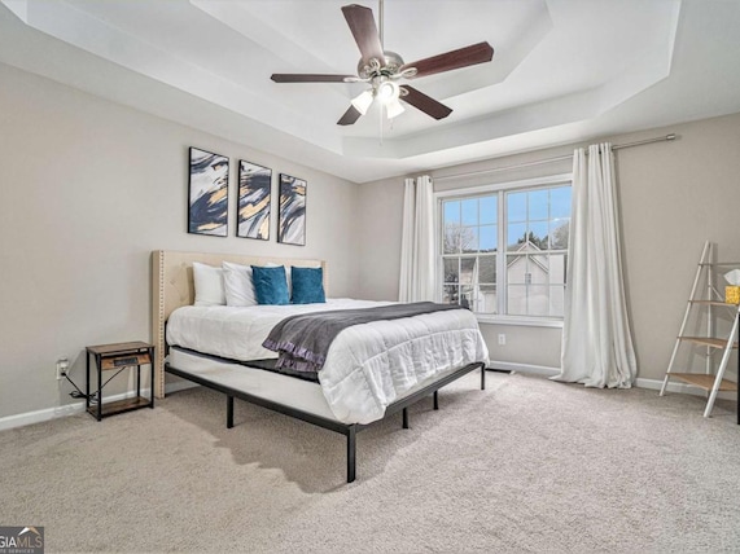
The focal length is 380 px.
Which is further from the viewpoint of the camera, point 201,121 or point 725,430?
point 201,121

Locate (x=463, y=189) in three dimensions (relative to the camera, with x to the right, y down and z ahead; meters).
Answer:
(1.20, -1.12, 4.79)

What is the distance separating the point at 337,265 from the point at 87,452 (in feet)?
11.8

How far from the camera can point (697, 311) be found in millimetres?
3434

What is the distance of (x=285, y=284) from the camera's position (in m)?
3.89

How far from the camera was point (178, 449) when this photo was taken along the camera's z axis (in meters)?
2.30

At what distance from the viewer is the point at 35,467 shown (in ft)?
6.80

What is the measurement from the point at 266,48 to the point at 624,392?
4307 millimetres

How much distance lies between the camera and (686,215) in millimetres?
3465

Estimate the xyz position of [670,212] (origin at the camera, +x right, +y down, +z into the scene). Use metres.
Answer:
(2.87, -0.61, 3.53)

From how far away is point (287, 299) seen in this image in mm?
3825

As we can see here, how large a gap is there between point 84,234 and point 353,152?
2828 millimetres

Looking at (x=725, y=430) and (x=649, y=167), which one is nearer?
(x=725, y=430)

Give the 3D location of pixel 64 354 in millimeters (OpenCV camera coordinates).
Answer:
(-2318, 584, 2891)

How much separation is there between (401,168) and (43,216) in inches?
146

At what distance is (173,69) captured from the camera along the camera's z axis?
2.91 m

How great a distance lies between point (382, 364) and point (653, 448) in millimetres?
1786

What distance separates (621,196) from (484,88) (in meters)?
1.80

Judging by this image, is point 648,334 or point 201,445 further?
point 648,334

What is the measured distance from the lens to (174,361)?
10.8 feet

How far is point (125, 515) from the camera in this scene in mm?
1656

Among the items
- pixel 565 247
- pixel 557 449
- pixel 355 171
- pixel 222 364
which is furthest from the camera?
pixel 355 171

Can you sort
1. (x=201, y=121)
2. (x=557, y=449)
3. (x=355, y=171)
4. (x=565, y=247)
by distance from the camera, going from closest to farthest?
1. (x=557, y=449)
2. (x=201, y=121)
3. (x=565, y=247)
4. (x=355, y=171)
